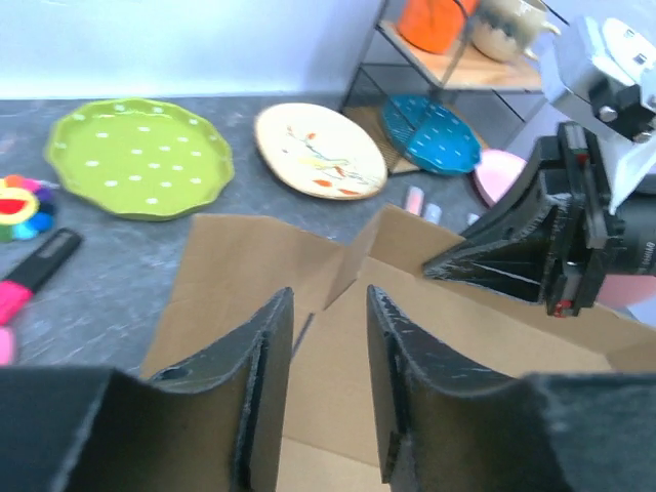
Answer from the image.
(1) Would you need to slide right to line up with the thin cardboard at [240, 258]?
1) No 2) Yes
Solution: 1
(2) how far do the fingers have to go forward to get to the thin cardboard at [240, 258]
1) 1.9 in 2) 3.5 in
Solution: 2
